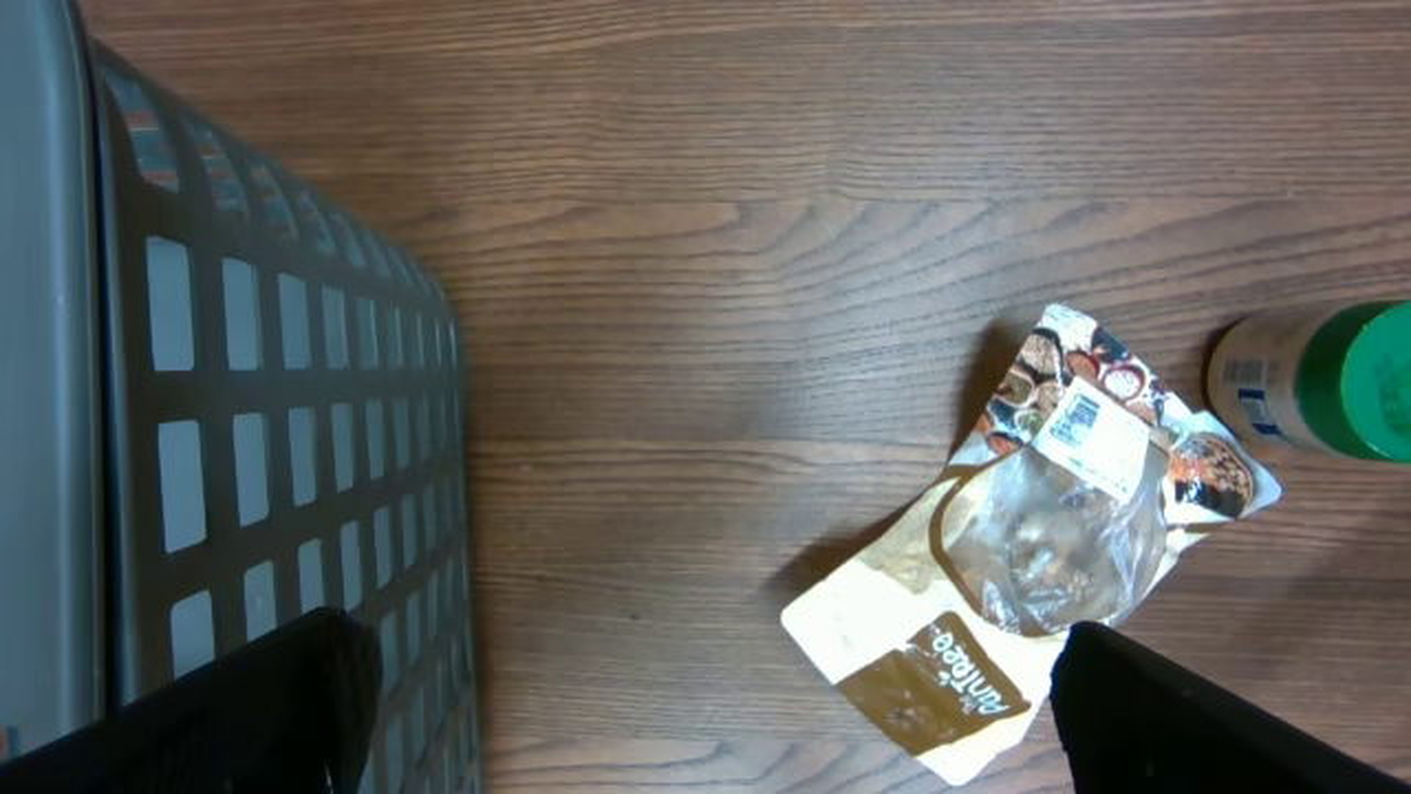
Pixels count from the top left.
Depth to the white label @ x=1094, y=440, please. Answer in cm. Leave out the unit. 31.9
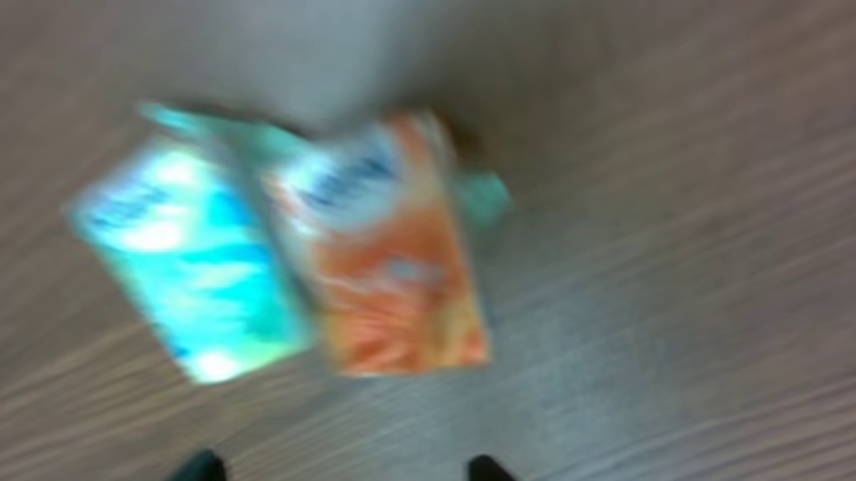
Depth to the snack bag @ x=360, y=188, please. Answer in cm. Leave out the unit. 14.4
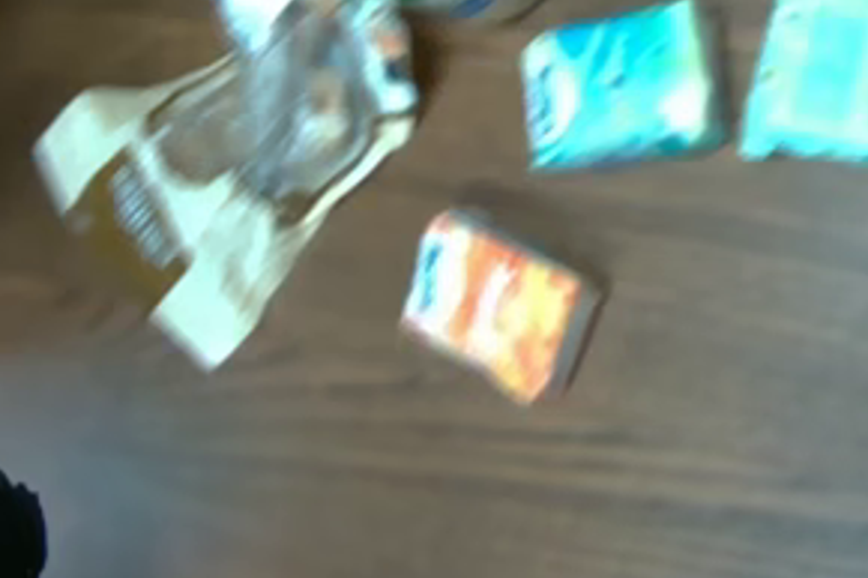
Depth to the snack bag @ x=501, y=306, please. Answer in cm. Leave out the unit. 38.5
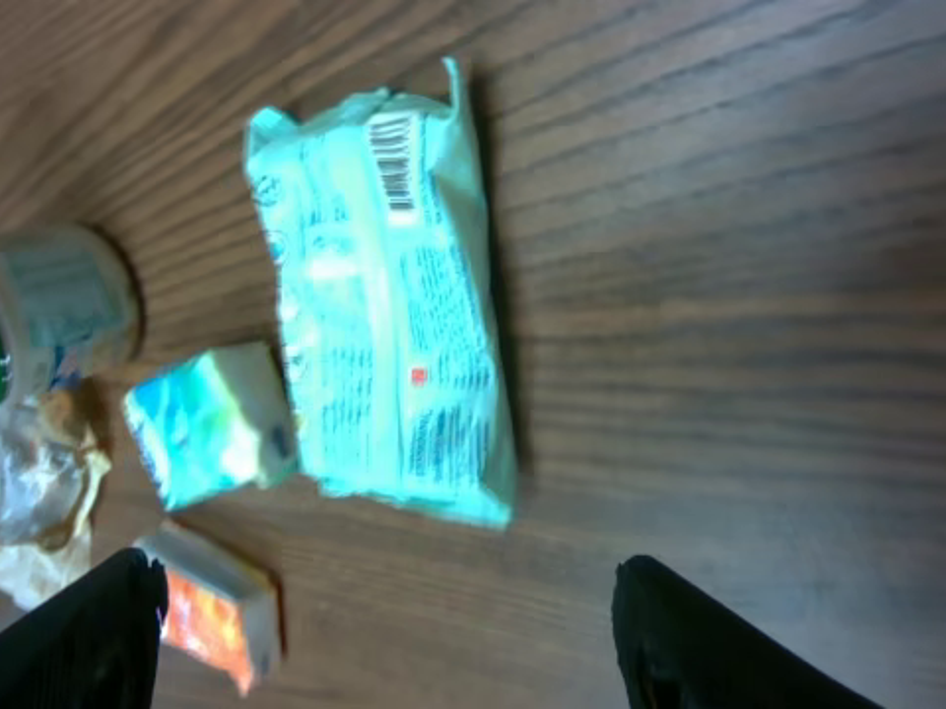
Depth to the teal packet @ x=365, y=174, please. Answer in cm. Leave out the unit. 16.9
